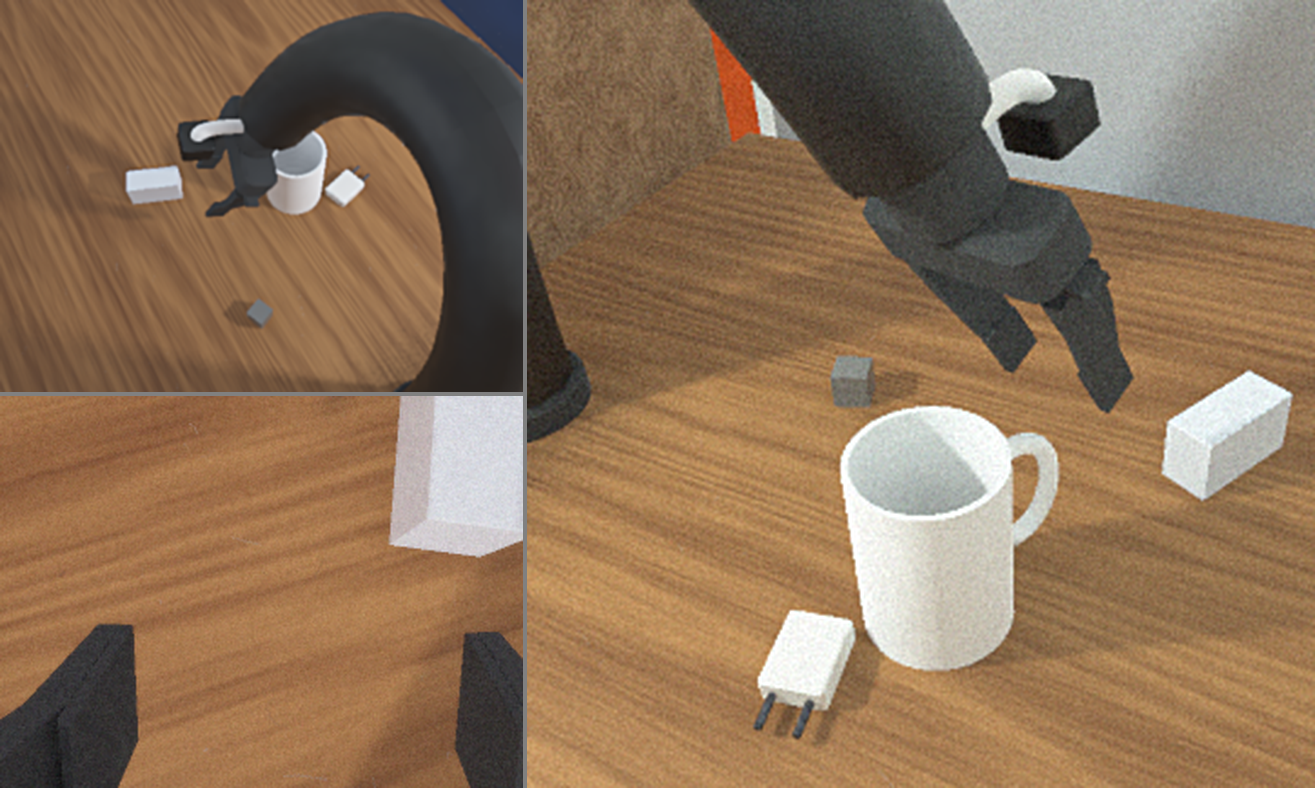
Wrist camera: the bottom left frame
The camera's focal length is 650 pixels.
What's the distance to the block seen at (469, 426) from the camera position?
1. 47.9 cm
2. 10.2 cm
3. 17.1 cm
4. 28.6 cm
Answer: 3
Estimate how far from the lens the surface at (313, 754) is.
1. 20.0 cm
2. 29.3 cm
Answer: 1
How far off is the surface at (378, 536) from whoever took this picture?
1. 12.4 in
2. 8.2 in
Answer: 2
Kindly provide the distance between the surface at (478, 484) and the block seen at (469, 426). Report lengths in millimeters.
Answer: 16 mm
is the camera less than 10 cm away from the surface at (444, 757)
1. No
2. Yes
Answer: 1
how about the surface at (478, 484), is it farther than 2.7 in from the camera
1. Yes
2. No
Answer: 1
